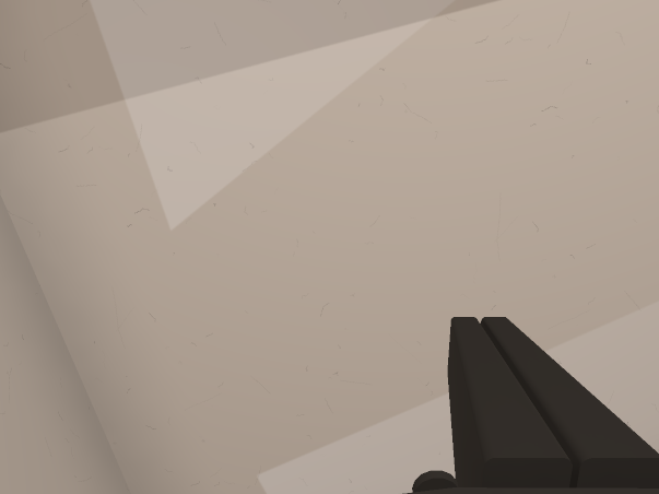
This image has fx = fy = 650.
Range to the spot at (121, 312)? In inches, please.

Close to 9.9 in.

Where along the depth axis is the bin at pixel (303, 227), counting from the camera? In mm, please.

Estimated at 240 mm.

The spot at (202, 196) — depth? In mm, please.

235 mm.

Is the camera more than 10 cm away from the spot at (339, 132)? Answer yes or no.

yes

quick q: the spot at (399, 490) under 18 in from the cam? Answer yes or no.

yes

